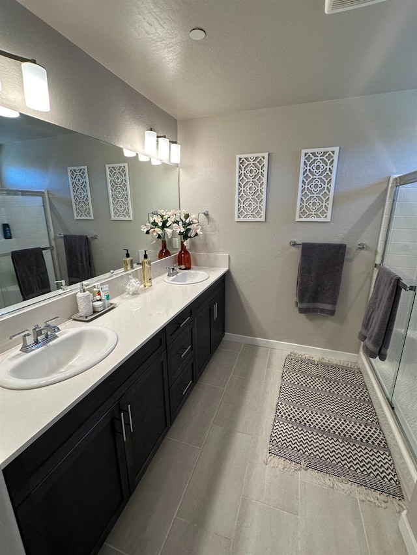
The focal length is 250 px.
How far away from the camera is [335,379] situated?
7.13 ft

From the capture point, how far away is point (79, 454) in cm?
87

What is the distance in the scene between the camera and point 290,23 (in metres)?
1.18

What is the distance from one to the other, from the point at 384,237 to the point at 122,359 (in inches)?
85.4

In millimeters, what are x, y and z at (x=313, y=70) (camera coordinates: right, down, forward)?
(665, -1318, 1565)

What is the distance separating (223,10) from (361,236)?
1.82 meters

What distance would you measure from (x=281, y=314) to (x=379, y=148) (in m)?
1.63

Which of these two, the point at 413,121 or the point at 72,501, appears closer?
the point at 72,501

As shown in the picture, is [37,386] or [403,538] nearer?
[37,386]

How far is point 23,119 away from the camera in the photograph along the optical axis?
1138 millimetres

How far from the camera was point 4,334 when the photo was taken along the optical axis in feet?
3.59

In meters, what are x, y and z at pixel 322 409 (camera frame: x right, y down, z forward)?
(0.86, 1.00, 1.87)

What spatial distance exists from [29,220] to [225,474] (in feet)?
5.69

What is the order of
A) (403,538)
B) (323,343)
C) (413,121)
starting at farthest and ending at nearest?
(323,343) → (413,121) → (403,538)

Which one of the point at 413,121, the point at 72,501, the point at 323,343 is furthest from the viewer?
the point at 323,343

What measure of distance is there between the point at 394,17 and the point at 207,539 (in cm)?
254

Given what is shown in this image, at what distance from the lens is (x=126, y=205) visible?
193 centimetres

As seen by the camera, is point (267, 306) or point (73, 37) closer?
point (73, 37)

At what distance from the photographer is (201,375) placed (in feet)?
7.07

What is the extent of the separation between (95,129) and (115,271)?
0.94 meters

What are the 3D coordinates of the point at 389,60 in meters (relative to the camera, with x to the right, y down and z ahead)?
(1.07, -1.28, 1.45)

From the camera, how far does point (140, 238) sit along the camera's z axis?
6.88 ft

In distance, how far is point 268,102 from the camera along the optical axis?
6.62 feet
